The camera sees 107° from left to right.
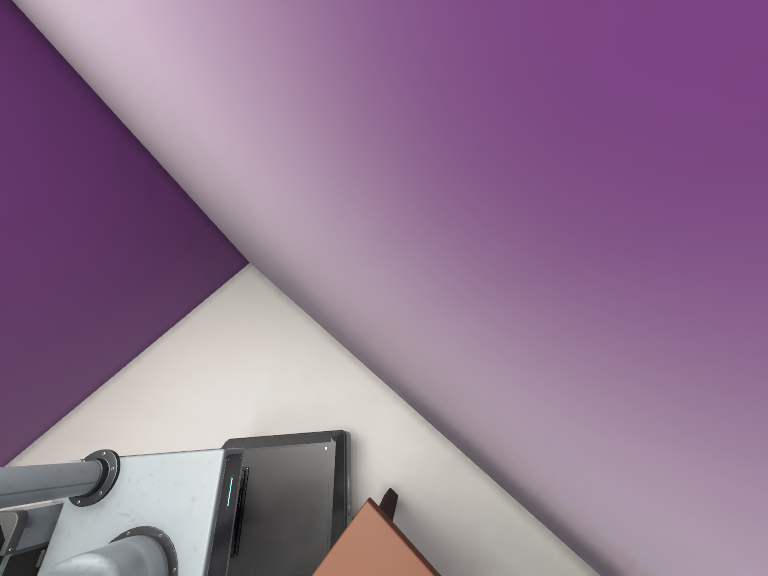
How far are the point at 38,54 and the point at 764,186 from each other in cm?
151.1

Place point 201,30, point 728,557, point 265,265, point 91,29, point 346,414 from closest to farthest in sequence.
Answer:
point 201,30
point 728,557
point 91,29
point 265,265
point 346,414

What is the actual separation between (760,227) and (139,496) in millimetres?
805

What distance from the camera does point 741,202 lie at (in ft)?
0.285

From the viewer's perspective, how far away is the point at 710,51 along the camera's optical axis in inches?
2.80

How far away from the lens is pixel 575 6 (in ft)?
0.266

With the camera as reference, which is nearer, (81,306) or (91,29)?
(91,29)

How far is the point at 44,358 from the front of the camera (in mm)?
1294

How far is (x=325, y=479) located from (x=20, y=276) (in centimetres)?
138.4

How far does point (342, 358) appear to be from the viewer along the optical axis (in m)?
1.542

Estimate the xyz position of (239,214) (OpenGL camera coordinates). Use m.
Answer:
(-0.380, 0.193, -0.751)

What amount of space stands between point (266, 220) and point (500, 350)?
1.640ft

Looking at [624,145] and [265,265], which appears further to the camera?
[265,265]

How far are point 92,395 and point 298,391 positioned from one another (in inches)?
45.35

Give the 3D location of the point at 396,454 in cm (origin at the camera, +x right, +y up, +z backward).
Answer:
(5.7, -76.4, -131.1)

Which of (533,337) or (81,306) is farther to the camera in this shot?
(81,306)

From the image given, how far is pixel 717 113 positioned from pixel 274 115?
0.268 m

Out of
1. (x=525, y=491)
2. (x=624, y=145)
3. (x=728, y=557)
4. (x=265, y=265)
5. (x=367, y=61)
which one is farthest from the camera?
(x=265, y=265)

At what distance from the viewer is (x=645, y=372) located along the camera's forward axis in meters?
0.165

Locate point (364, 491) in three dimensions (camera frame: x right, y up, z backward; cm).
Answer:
(-8.6, -89.4, -125.5)

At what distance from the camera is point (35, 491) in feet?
1.413

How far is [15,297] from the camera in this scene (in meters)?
1.104

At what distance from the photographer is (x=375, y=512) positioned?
623 mm
